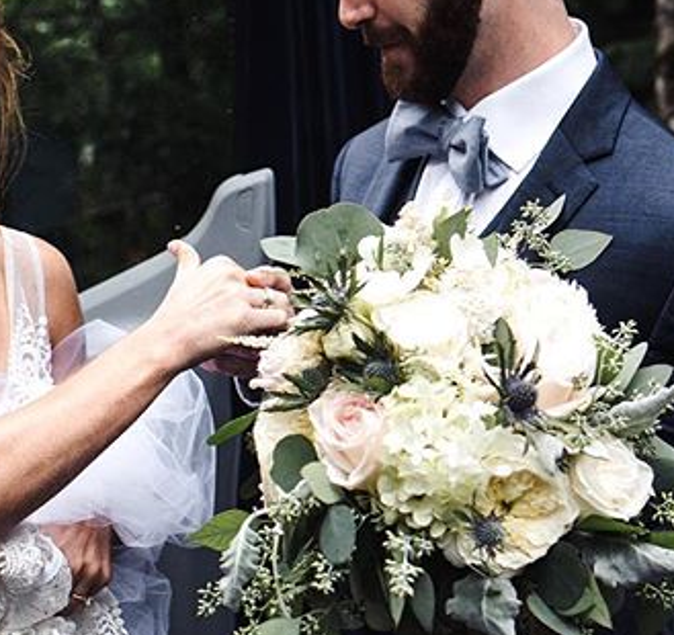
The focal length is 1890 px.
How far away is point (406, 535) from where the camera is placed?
1.88 m

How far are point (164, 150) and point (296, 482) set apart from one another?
1.19 meters

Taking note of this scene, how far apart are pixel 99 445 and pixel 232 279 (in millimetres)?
258

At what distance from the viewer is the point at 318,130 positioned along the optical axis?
2.84 meters

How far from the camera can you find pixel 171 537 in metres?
2.57

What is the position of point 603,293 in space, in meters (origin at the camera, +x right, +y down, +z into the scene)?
(0.31, -0.03, 2.26)

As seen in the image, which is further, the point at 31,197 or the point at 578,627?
the point at 31,197

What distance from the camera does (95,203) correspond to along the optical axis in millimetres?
3069

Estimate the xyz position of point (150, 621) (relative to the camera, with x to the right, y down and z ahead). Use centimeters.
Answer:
(-25, 41, 256)

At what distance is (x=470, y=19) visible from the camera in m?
2.40

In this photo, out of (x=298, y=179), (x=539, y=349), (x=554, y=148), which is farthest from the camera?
(x=298, y=179)

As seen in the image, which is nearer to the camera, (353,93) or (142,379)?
(142,379)

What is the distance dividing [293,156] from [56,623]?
0.87 metres

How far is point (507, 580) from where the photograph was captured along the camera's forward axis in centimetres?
188

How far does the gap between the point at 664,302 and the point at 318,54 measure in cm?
80

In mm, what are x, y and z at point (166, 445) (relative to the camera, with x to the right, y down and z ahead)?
(-223, 168, 2475)

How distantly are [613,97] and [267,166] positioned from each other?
24.6 inches

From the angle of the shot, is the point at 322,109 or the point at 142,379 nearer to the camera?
the point at 142,379

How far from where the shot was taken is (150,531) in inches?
95.6

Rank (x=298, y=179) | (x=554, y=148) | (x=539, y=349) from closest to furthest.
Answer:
1. (x=539, y=349)
2. (x=554, y=148)
3. (x=298, y=179)

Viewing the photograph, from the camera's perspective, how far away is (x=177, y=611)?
2.81 meters

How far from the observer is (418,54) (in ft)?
7.94

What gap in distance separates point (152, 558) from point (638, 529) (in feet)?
2.66
